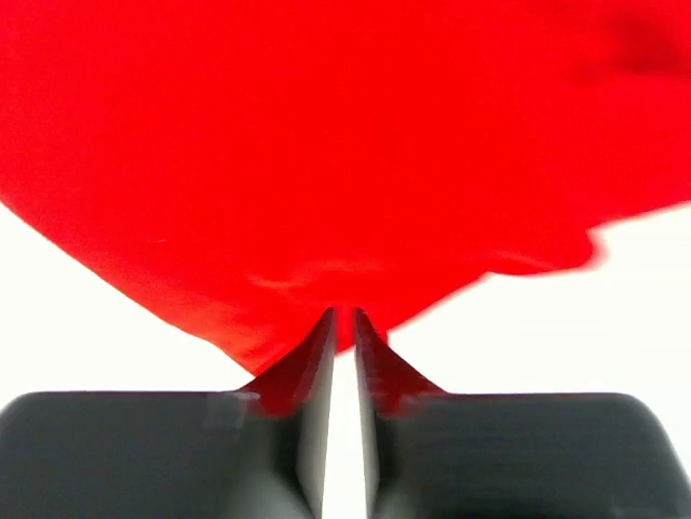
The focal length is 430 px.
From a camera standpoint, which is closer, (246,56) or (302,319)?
(246,56)

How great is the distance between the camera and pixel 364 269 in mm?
202

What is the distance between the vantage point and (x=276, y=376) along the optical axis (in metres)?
0.086

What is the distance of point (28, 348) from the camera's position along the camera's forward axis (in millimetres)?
252

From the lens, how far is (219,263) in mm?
204

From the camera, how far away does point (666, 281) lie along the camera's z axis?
0.699 ft

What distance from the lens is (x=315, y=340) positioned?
0.109m

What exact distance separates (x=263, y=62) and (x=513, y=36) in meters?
0.088

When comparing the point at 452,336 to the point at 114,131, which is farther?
the point at 452,336

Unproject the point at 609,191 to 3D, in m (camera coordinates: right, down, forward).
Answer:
(0.111, -0.032, 0.178)

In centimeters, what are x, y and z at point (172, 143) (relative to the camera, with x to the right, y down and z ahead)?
(-7.2, -5.0, 17.2)

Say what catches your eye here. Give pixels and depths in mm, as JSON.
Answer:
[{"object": "red t-shirt", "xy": [324, 141], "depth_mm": 168}]

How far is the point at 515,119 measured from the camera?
0.161m

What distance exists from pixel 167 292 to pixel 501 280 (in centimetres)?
16.9

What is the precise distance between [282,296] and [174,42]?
118 millimetres

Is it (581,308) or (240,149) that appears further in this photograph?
(581,308)

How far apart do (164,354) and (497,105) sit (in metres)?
0.220

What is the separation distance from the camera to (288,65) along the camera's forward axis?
0.153m
